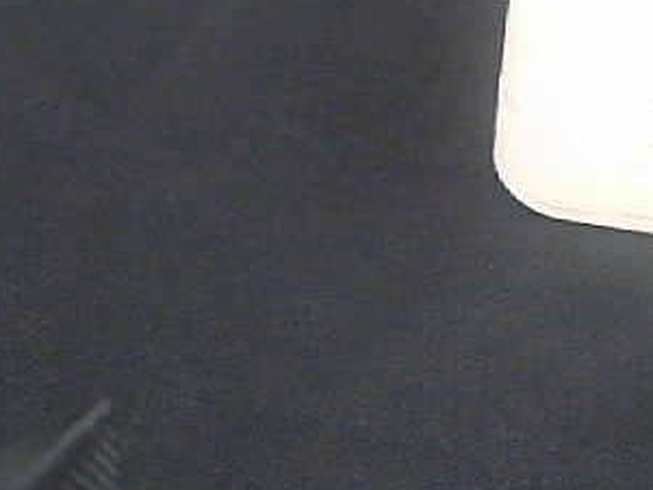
Operator: Between pixel [146, 129] and pixel [343, 439], which is nearer the lens?
Robot: pixel [343, 439]
Operator: How much distance separates the camera from pixel [552, 276]? Measure in m. Number only.
Robot: 0.432
Operator: Work out how far pixel [293, 380] is from the camera's viewpoint. Measure in m. Number only.
Robot: 0.401
Operator: Pixel [404, 311] — depth? Measure in m. Number only.
Robot: 0.420
Operator: Need depth of pixel [148, 152] from the camera. Measure in m. Number only.
Robot: 0.461
Operator: does pixel [133, 265] sit further than 1 meter away from the lens
Robot: No.
